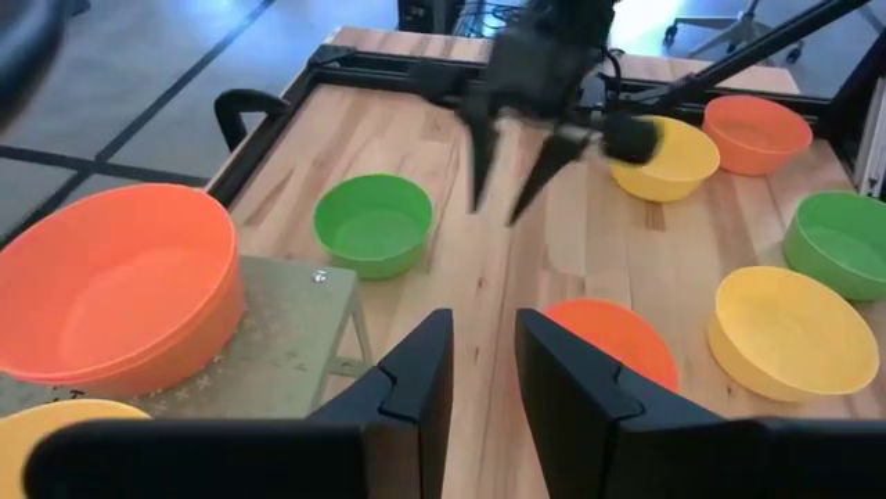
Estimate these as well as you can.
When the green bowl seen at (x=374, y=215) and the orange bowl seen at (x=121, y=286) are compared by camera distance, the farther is the green bowl.
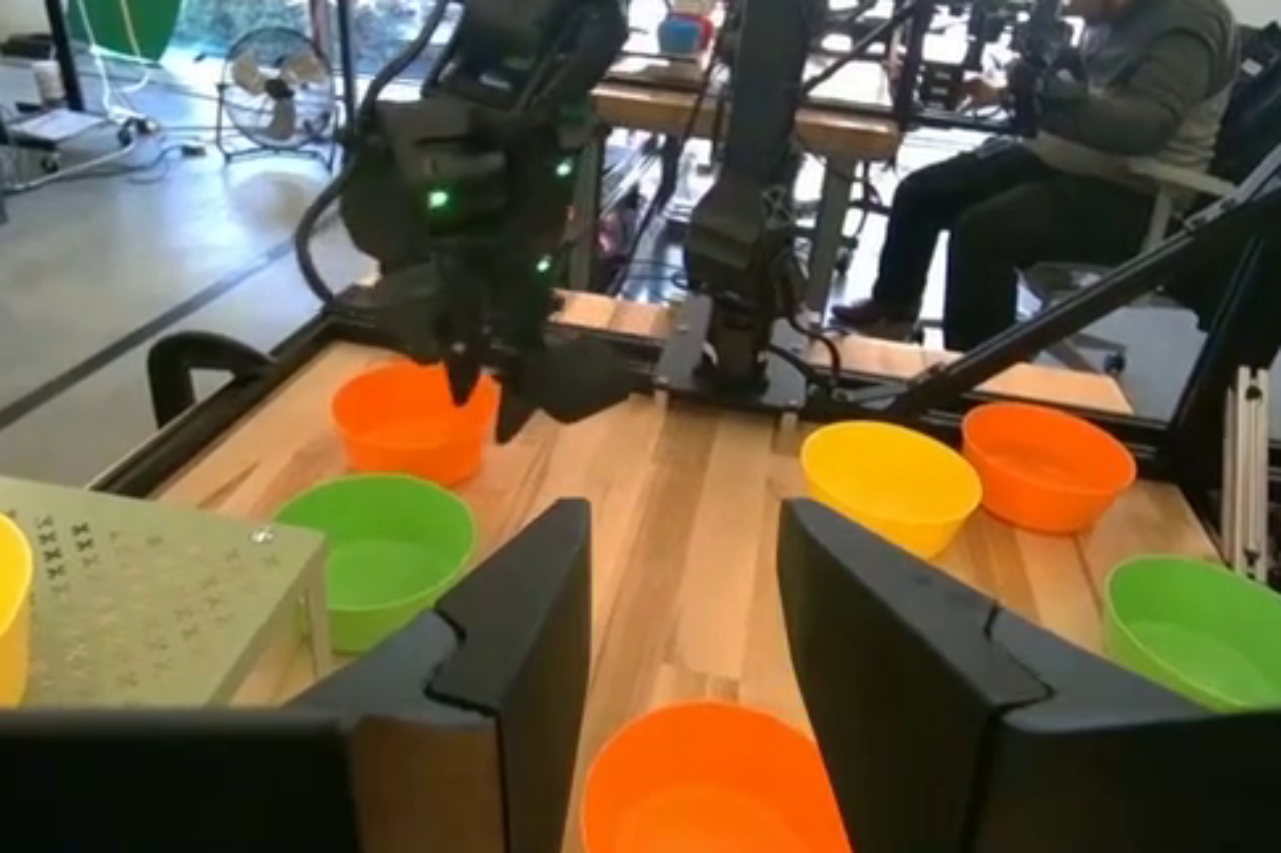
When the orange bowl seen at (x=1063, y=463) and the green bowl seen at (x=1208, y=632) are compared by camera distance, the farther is the orange bowl.
